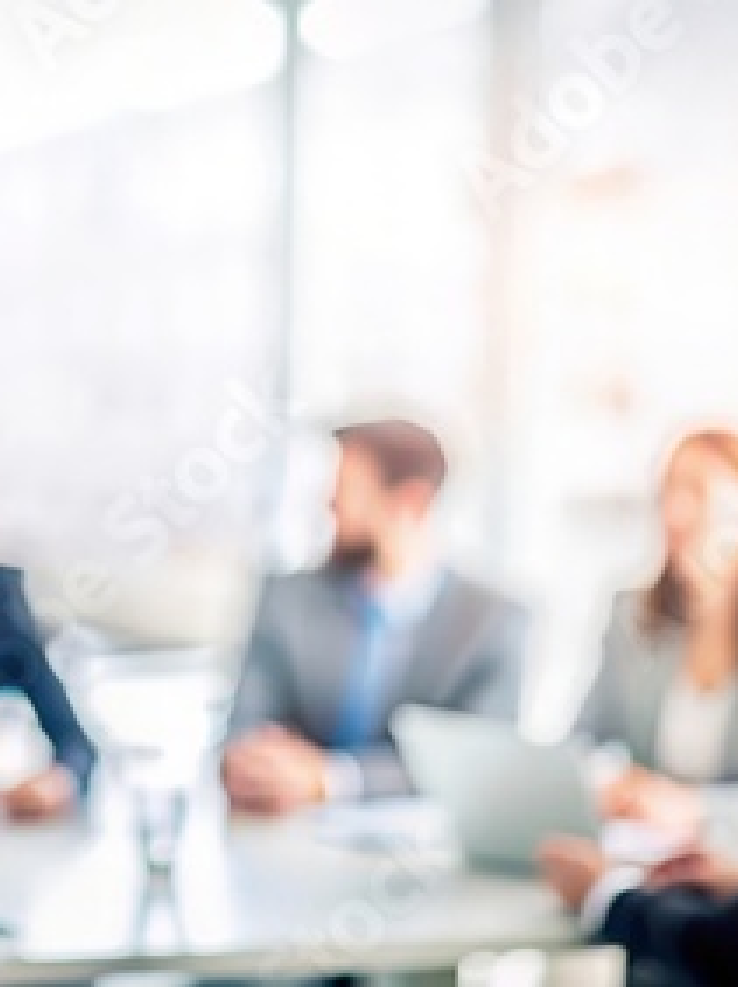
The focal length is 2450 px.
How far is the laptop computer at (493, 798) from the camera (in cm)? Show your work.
Edges: (397, 747), (586, 747)
True size ≈ 24.3 cm
Apparent size = 586 − 397 = 189 px
Depth = focal length × true size ÷ apparent size = 2450 × 24.3 ÷ 189 = 315.0 cm
